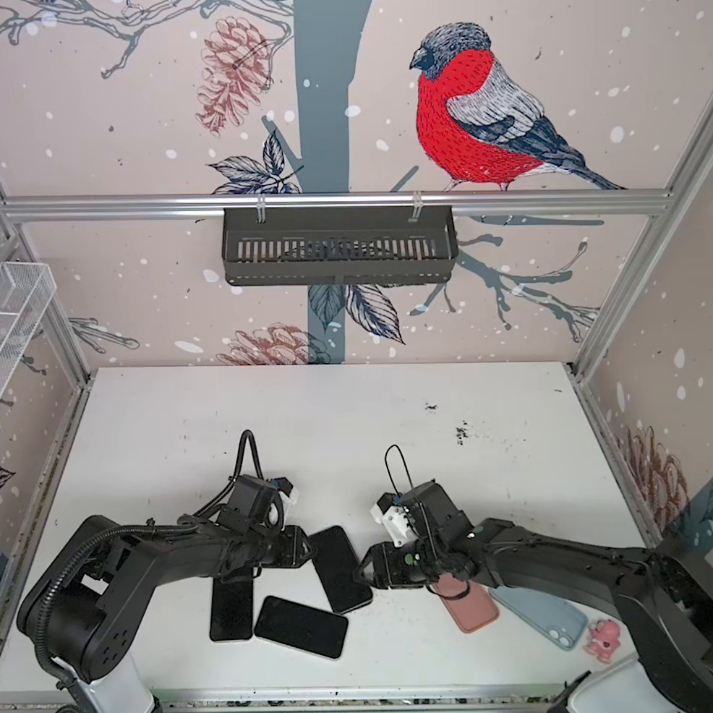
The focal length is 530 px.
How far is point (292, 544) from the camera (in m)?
0.83
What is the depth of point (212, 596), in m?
0.89
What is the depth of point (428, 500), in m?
0.72
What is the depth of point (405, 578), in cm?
78.6
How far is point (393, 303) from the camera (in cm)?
115.0
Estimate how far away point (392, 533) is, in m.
0.82
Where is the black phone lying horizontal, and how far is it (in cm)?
(317, 632), 84.8 cm
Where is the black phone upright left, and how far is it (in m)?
(232, 600), 0.880 m
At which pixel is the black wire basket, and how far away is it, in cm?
(259, 246), 95.8 cm
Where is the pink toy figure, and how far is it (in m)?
(603, 646), 0.813 m
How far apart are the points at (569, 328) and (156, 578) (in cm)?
107.6
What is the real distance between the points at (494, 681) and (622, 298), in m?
0.81
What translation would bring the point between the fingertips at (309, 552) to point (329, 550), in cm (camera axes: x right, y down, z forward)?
3.6, -0.2, 0.4
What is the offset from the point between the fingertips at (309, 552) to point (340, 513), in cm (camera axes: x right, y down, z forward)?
5.9, -5.9, 5.2
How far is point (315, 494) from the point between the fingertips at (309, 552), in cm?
11.8
